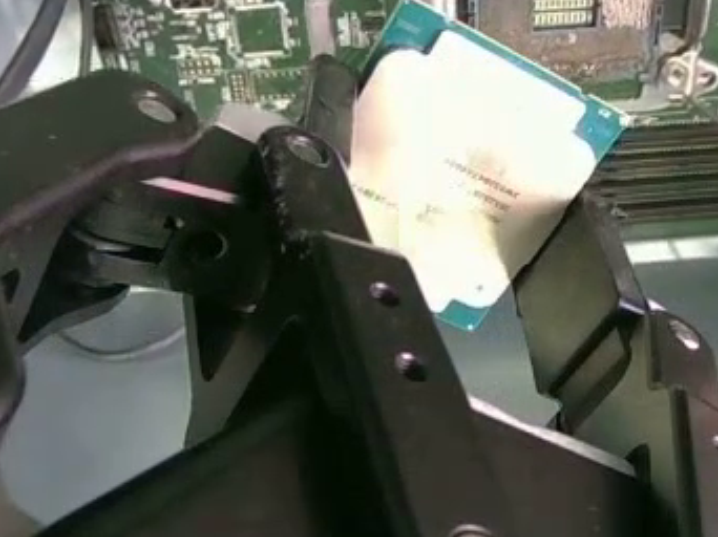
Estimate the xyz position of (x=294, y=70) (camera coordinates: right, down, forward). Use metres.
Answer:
(-0.020, -0.063, 0.260)

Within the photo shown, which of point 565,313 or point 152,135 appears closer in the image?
point 152,135

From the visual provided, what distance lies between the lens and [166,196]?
104 mm

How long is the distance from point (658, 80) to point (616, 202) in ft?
0.159

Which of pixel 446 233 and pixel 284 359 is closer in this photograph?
pixel 284 359

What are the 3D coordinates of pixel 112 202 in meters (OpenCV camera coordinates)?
(-0.030, -0.008, 0.102)

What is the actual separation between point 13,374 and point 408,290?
0.040 metres

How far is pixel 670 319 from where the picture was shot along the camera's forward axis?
0.121 metres

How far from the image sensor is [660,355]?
111 mm

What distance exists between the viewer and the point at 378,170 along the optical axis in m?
0.142

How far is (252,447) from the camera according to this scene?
74mm

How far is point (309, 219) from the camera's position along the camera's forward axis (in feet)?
0.327

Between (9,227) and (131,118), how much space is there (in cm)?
2.7

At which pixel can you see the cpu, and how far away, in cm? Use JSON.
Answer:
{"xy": [467, 181], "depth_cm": 14.3}

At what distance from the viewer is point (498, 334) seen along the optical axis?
269 mm

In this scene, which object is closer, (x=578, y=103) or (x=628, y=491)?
(x=628, y=491)

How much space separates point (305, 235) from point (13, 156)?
0.104ft

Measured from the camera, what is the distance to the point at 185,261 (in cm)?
11.0
